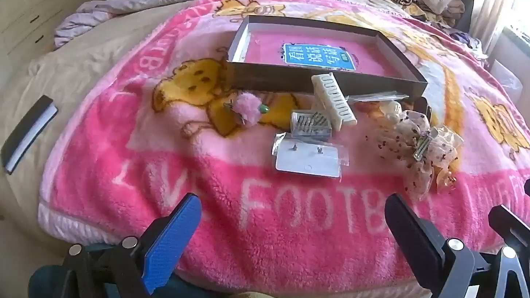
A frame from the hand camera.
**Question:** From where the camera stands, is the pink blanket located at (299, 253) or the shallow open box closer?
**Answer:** the pink blanket

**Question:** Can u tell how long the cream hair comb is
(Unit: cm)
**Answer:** 6.9 centimeters

